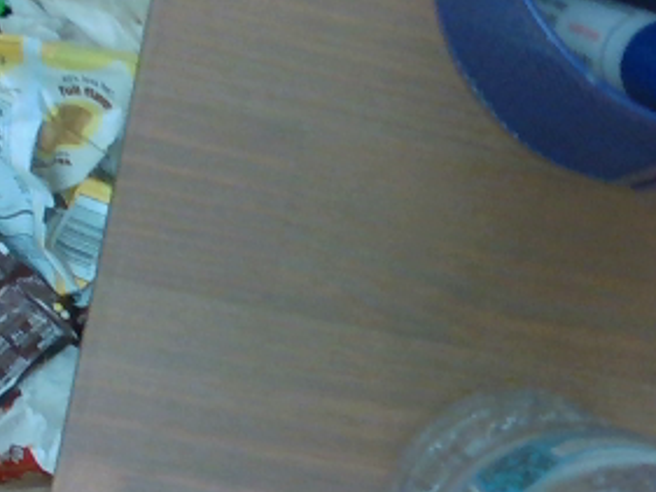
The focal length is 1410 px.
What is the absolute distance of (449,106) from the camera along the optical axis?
340 millimetres

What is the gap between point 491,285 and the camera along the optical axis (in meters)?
0.34

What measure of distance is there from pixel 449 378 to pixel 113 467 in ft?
0.27

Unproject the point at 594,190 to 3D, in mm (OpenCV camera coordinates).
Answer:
(64, -13, 340)

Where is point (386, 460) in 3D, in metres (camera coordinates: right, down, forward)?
(0.014, 0.052, 0.339)

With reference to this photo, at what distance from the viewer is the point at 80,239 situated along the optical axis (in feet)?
2.45

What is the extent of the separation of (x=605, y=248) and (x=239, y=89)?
9.6cm

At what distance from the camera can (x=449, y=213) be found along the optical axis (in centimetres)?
33.9

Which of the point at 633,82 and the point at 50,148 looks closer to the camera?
the point at 633,82

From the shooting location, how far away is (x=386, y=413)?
0.34 meters

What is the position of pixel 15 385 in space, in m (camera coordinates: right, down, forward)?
(-0.165, 0.074, 0.748)

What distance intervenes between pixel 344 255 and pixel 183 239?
3.9 centimetres

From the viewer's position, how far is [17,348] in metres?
0.74

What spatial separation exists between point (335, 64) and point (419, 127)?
25mm

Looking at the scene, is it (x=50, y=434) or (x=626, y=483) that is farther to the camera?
(x=50, y=434)

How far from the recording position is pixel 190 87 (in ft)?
1.11

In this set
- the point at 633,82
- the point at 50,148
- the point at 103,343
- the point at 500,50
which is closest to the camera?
the point at 633,82

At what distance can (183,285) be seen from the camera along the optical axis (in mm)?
338

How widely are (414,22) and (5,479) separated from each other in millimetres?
510

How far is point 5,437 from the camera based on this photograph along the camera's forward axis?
74.7cm

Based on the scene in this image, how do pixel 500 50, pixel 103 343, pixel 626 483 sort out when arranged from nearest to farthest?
pixel 626 483
pixel 500 50
pixel 103 343

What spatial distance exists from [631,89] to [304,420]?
128 millimetres
